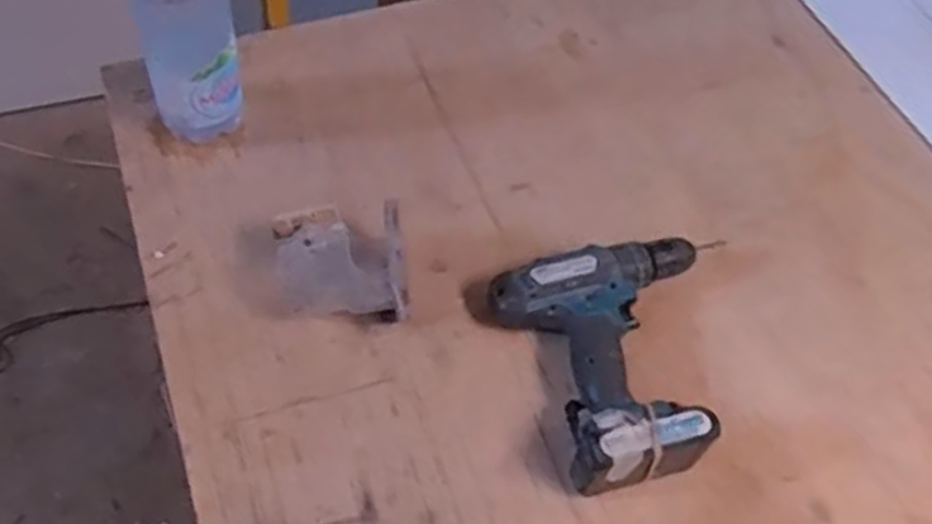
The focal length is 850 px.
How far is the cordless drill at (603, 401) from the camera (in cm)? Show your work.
Opposite edges: (585, 246), (641, 482)
Physical span ≈ 21.2 cm
Apparent span = sqrt((641 - 585)^2 + (482 - 246)^2) = 243 px
Depth = focal length * physical span / apparent span = 850 * 21.2 / 243 = 74.2 cm
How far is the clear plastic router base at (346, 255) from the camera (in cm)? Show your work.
Opposite edges: (275, 260), (404, 260)
Physical span ≈ 11.6 cm
Apparent span = 404 - 275 = 129 px
Depth = focal length * physical span / apparent span = 850 * 11.6 / 129 = 76.4 cm
